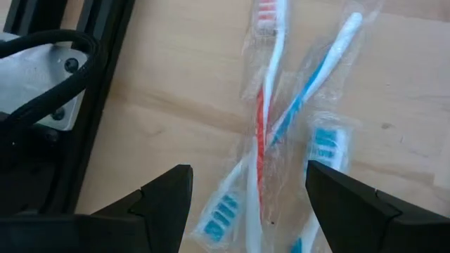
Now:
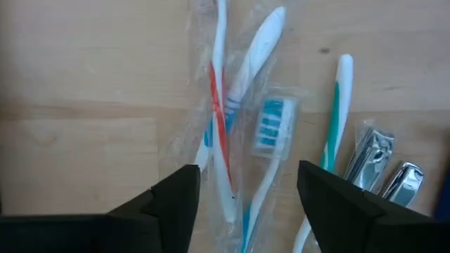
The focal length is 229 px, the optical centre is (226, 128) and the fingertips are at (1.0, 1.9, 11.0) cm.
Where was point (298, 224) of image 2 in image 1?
out of view
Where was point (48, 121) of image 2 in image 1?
[159, 114]
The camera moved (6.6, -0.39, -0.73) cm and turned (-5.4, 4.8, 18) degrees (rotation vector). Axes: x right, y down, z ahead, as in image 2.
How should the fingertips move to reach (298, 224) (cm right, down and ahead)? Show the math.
Match in image 1: out of view, so can't triangulate
Depth by eye ~ 14.7 cm
Right of the camera = (x - centre x) * depth / focal length = (298 - 226) * 14.7 / 229 = 4.6 cm
Down from the camera = (y - centre y) * depth / focal length = (224 - 128) * 14.7 / 229 = 6.2 cm
From the fingertips = (right, down, depth) - fingertips = (4.6, 6.2, 14.7) - (1.0, 1.9, 11.0) = (3.6, 4.3, 3.7) cm
Between the fingers? no
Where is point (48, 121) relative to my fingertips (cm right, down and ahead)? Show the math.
Match in image 1: (159, 114)
Lens distortion: small
Without the rotation = (159, 114) rotated by (5.4, -4.8, -18) degrees = (133, 117)
Shift in x = 133 - 48 = 85 px
Pixels from centre = 133 - 226 = -93 px
Depth = (focal length * move right - pixels from centre * move ahead) / shift = (229 * 6.6 - (-93) * (-0.73)) / 85 = (1511.4 - 67.89) / 85 = 1443.51 / 85 = 17.0 cm
Right of the camera ~ -13.5 cm
Down from the camera ~ -0.5 cm
From the fingertips = (right, down, depth) - fingertips = (-13.5, -0.5, 17.0) - (1.0, 1.9, 11.0) = (-14.5, -2.4, 6.0) cm
Between the fingers? no
